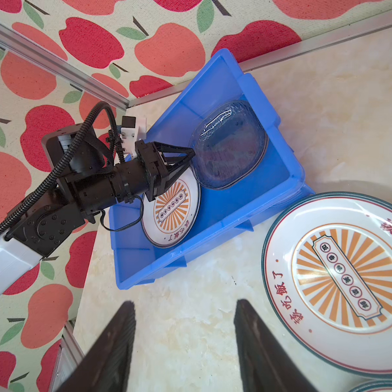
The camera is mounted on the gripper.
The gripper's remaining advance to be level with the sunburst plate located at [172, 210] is 33 cm.
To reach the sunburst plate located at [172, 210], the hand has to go left.
